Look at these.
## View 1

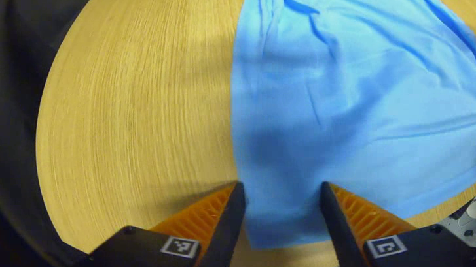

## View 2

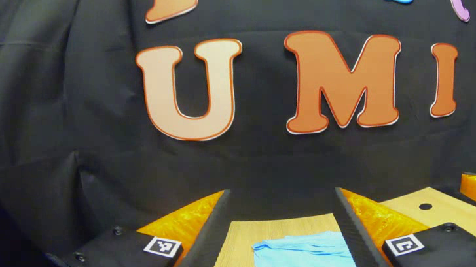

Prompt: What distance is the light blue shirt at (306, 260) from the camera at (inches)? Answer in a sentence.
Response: From where the picture was taken, the light blue shirt at (306, 260) is about 18.7 inches away.

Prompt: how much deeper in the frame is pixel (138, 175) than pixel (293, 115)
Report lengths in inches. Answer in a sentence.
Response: Taking pixel (293, 115) as the reference, pixel (138, 175) is farther away by 5.3 inches.

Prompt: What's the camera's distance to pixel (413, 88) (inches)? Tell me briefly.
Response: The camera's distance to pixel (413, 88) comes out to 18.8 inches.

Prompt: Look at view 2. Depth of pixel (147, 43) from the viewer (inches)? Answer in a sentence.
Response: The estimated depth of pixel (147, 43) from the camera is 23.5 inches.

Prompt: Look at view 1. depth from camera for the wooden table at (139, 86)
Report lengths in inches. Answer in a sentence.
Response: The camera sees the wooden table at (139, 86) at a depth of 8.1 inches.

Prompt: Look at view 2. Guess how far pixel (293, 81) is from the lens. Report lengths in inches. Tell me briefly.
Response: Along the camera's viewing axis, pixel (293, 81) is 21.5 inches out.

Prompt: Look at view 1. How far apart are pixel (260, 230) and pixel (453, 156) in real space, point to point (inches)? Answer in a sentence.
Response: Taking depth into account, pixel (260, 230) and pixel (453, 156) are 7.3 inches apart.

